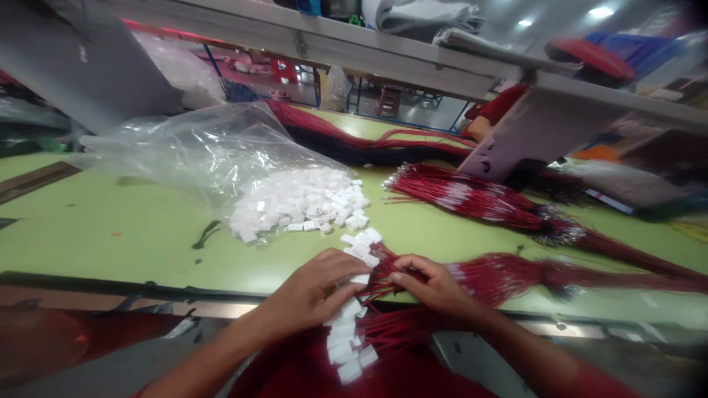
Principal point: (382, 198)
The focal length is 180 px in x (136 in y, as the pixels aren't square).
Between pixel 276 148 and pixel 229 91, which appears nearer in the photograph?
pixel 276 148

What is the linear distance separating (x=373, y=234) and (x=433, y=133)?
770mm

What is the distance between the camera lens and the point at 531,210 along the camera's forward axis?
1.659 ft

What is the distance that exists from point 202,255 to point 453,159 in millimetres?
770

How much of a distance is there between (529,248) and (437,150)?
1.669 feet

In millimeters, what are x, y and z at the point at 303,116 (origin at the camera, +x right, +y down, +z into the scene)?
(-328, -452, 729)

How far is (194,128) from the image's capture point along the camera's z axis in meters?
0.304

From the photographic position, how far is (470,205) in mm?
440

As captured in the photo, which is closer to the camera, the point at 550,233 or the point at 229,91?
the point at 550,233

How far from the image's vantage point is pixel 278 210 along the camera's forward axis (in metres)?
0.353

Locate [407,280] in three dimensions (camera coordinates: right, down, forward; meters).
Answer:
(0.034, 0.154, 0.249)

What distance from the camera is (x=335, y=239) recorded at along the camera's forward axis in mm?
363

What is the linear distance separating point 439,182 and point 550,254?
0.361 m

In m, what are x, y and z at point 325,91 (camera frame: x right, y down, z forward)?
(-0.583, -1.437, 1.773)

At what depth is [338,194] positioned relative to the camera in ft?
1.354

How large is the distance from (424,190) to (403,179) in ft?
0.234

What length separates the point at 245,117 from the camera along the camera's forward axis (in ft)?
1.247

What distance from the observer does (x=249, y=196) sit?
38.2 cm

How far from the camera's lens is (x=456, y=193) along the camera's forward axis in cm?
43.5

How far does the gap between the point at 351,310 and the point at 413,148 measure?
642mm
